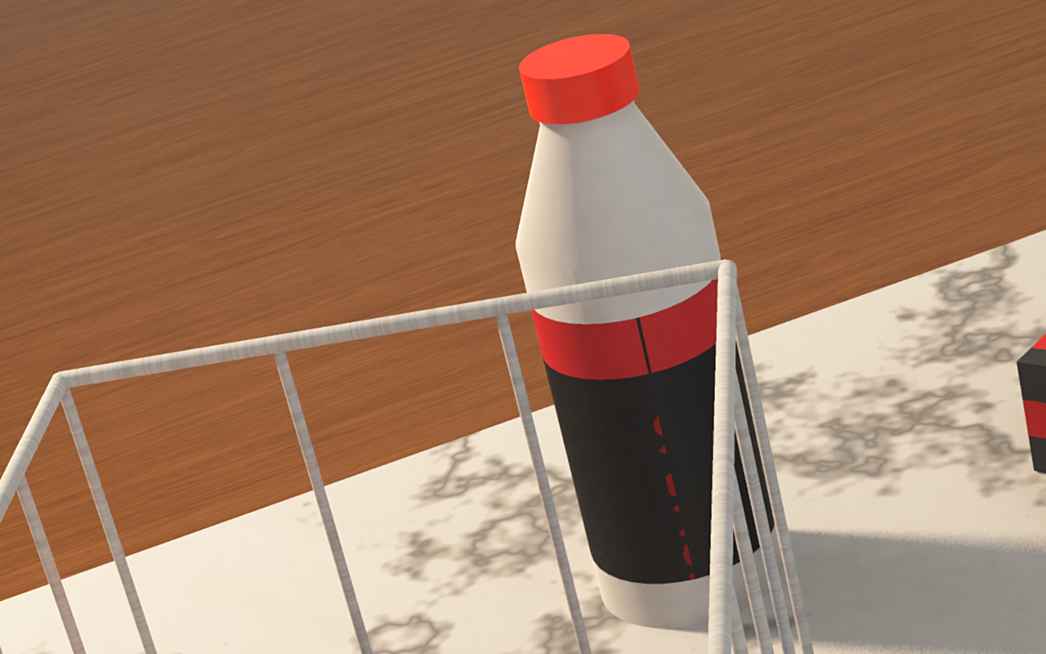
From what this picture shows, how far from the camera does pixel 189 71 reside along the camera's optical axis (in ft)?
11.177

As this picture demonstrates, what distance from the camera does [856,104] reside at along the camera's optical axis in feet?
9.246

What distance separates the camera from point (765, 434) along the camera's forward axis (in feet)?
2.275

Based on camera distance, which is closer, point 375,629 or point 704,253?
point 704,253

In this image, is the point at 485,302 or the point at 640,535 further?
the point at 640,535

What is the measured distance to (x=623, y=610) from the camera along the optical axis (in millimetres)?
767

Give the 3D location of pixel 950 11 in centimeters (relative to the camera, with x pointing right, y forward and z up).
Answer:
(47.8, 300.1, 35.3)

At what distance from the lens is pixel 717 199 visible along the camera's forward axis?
105.38 inches

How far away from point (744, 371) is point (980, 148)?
2.007 m

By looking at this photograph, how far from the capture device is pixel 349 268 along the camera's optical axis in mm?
2725

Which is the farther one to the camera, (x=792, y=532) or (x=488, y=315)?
(x=792, y=532)

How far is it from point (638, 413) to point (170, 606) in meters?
0.187

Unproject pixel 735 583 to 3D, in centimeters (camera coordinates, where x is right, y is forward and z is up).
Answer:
(6.0, 75.6, -7.2)

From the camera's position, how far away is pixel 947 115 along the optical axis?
273.7cm

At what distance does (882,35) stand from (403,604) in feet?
7.398

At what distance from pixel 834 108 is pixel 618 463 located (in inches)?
83.50

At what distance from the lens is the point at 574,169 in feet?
2.333
